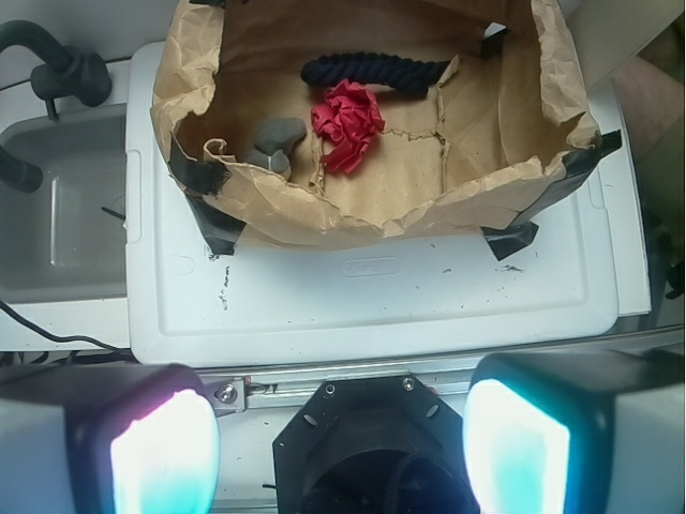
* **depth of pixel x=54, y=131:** 12.7 in
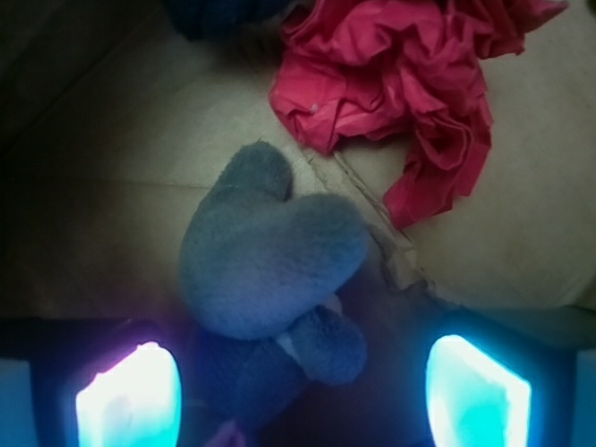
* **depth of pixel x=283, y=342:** 2.9 in
